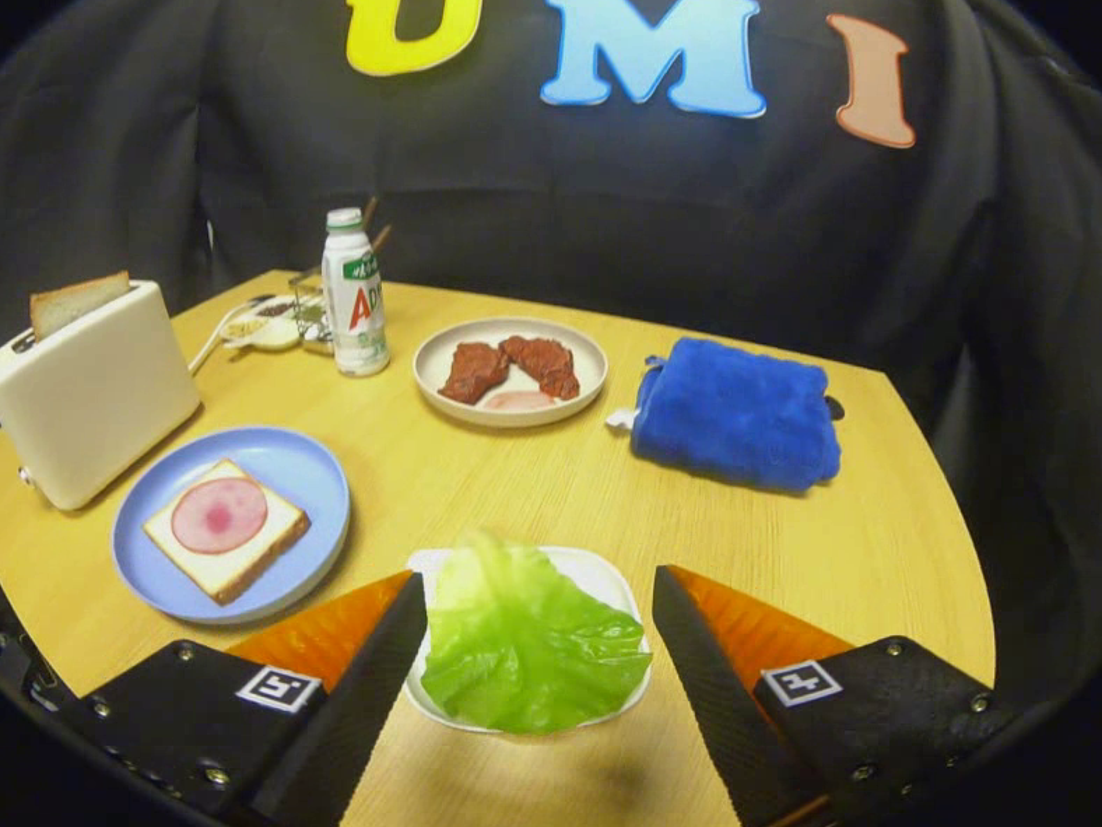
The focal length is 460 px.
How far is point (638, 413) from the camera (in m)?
0.41
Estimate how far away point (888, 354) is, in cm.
72.0
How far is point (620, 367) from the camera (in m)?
0.56
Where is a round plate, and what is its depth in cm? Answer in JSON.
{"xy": [497, 329], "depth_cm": 58.6}
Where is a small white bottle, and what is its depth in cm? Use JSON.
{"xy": [347, 262], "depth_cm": 42.3}
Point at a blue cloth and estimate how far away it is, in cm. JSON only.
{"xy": [733, 409], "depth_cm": 37.6}
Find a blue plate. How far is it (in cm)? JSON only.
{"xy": [280, 455], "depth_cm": 34.8}
